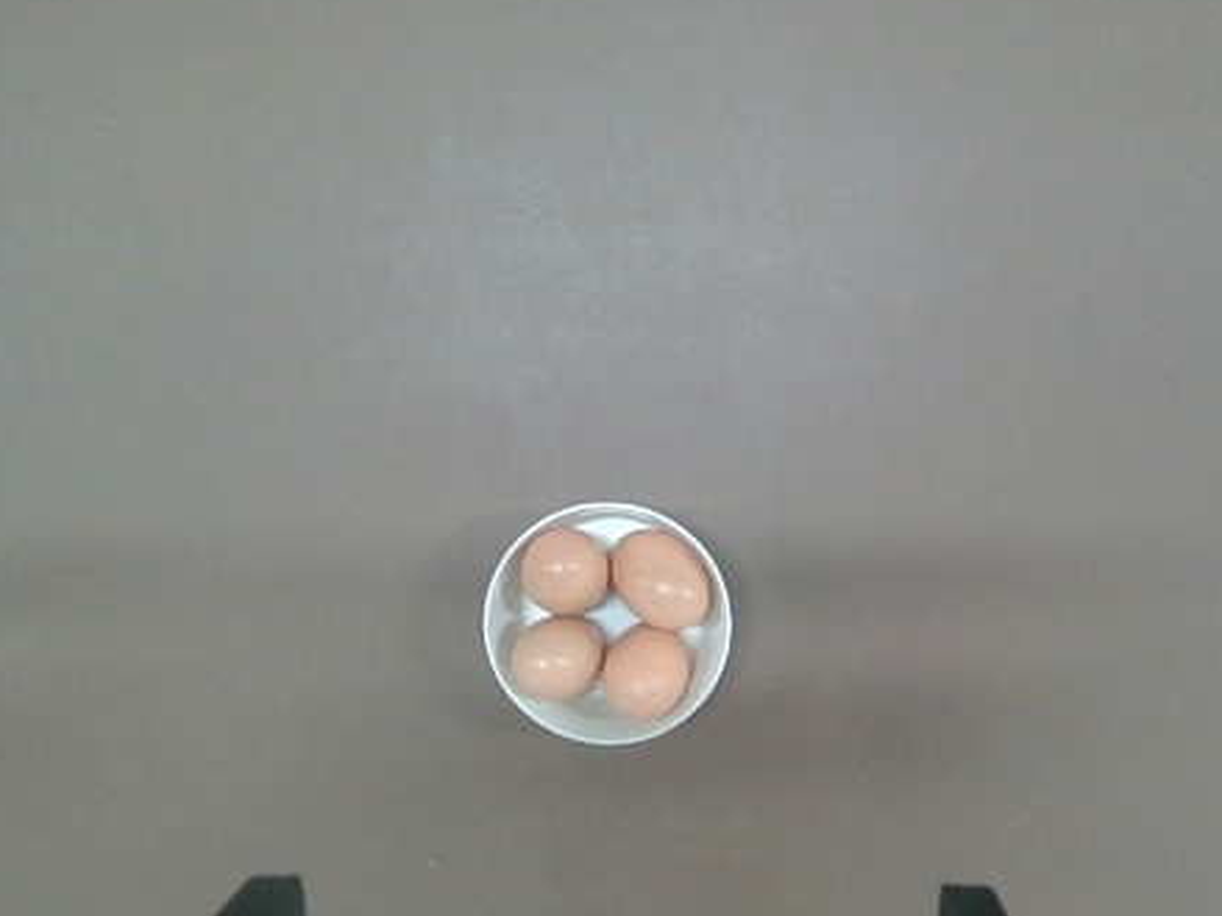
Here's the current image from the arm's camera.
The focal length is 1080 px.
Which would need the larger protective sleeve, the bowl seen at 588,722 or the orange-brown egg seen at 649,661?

the bowl

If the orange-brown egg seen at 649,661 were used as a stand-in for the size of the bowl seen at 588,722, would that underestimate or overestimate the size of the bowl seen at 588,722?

underestimate

